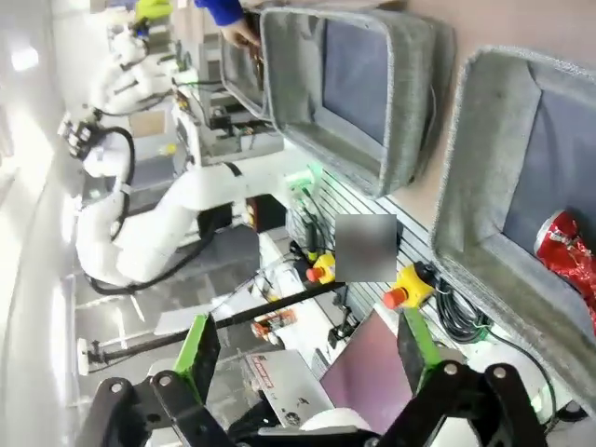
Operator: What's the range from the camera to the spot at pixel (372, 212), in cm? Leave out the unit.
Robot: 79.4
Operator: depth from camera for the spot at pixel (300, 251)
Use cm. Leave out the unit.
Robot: 115.4
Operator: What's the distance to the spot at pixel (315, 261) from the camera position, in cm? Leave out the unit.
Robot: 109.8
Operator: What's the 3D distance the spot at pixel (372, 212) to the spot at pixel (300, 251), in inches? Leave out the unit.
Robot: 16.3
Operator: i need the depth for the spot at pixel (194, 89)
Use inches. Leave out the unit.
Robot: 82.4
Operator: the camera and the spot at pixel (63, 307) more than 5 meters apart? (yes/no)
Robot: No.
